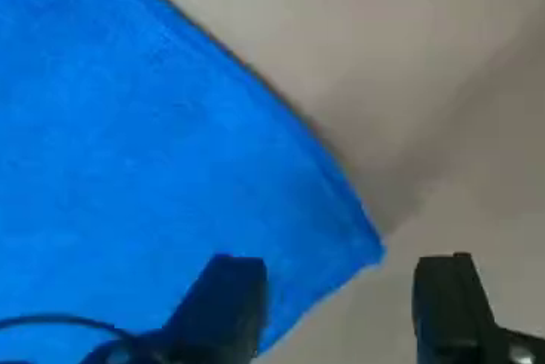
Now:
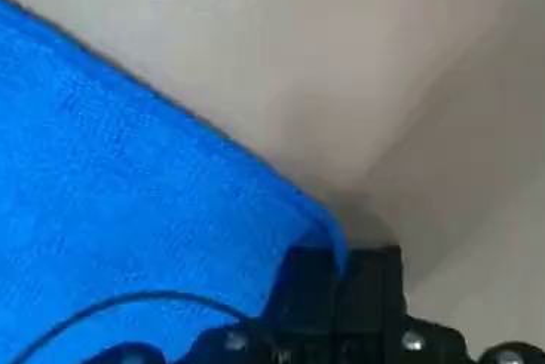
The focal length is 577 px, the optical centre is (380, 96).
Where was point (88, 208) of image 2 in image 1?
[158, 147]
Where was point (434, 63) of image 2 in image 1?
[467, 55]
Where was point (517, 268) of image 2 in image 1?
[513, 239]
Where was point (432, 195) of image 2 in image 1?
[451, 167]
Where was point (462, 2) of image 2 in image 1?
[497, 8]
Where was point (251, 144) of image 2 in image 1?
[306, 107]
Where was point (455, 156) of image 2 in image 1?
[474, 136]
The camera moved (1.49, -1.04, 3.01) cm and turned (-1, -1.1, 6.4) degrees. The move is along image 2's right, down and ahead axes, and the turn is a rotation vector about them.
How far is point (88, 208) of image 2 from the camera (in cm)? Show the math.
Same point in image 1: (158, 147)
Lens distortion: small
With the camera's turn undone = (158, 147) rotated by (1, 1.1, -6.4) degrees = (177, 160)
Shift in x = 177 - 88 = 89 px
Pixels from centre = 177 - 380 = -203 px
Depth = (focal length * move right - pixels from centre * move ahead) / shift = (577 * 1.49 - (-203) * 3.01) / 89 = (859.73 - (-611.03)) / 89 = 1470.76 / 89 = 16.5 cm
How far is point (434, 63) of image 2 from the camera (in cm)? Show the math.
Same point in image 1: (467, 55)
Lens distortion: small
With the camera's turn undone = (467, 55) rotated by (1, 1.1, -6.4) degrees = (473, 35)
Shift in x = 473 - 434 = 39 px
Pixels from centre = 473 - 380 = 93 px
Depth = (focal length * move right - pixels from centre * move ahead) / shift = (577 * 1.49 - 93 * 3.01) / 39 = (859.73 - 279.93) / 39 = 579.8 / 39 = 14.9 cm
